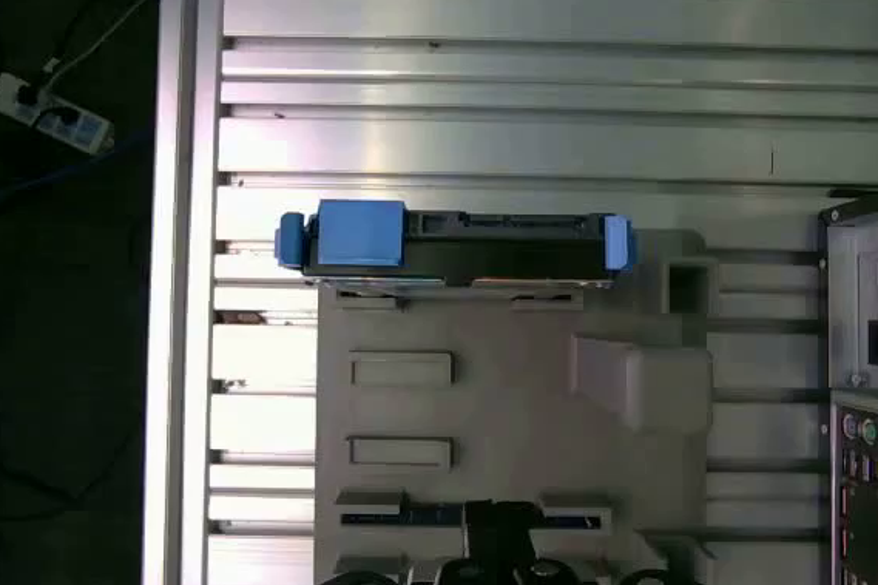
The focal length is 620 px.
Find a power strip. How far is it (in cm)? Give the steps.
Position in the image: (87, 133)
Edge pixels: (44, 132), (60, 99)
Size in the image = sqrt((60 - 44)^2 + (132 - 99)^2) = 37 px
Actual size ≈ 7.0 cm
Distance from the camera = focal length * actual size / size in the image = 620 * 7.0 / 37 = 117.3 cm
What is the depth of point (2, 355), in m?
1.158
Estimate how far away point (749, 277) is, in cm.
35.0
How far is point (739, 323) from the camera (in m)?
0.349
